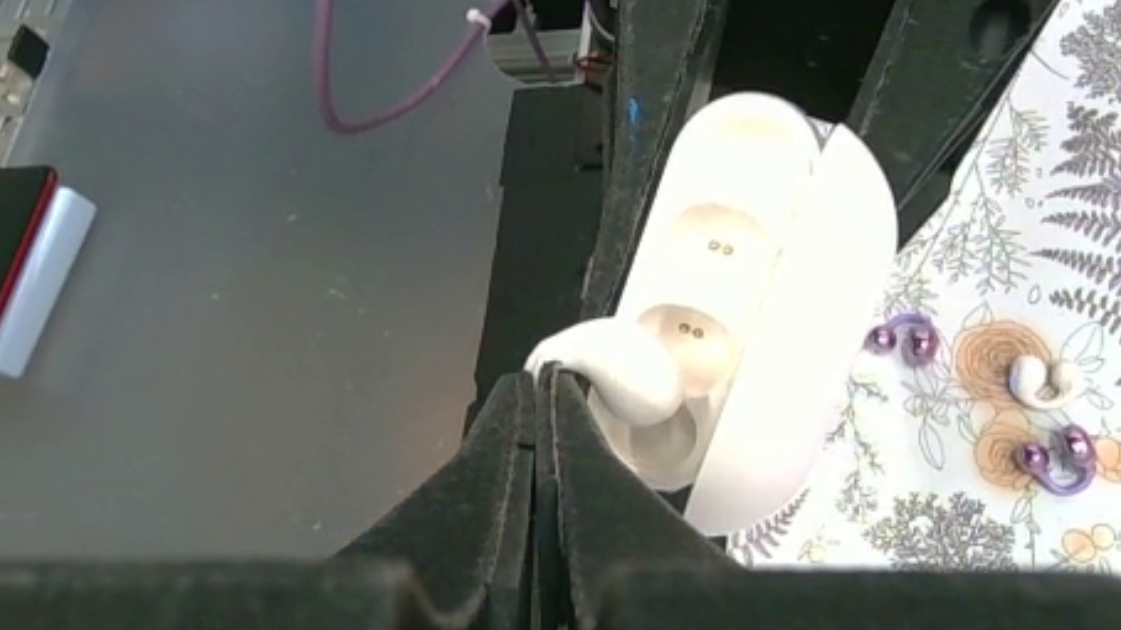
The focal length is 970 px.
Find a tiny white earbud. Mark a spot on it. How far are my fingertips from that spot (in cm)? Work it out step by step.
Where the fingertips would meet: pixel (540, 393), depth ≈ 14.9 cm
Tiny white earbud: pixel (1038, 386), depth ≈ 40.6 cm
Ahead = object depth - fingertip depth = 40.6 - 14.9 = 25.7 cm
Right of the fingertips ≈ 20.7 cm
Down from the fingertips ≈ 3.1 cm
Straight-line distance = sqrt(ahead^2 + right^2 + down^2) = sqrt(25.7^2 + 20.7^2 + 3.1^2) = 33.1 cm
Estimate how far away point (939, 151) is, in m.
0.15
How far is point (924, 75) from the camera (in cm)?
14.6
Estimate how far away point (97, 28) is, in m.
0.71
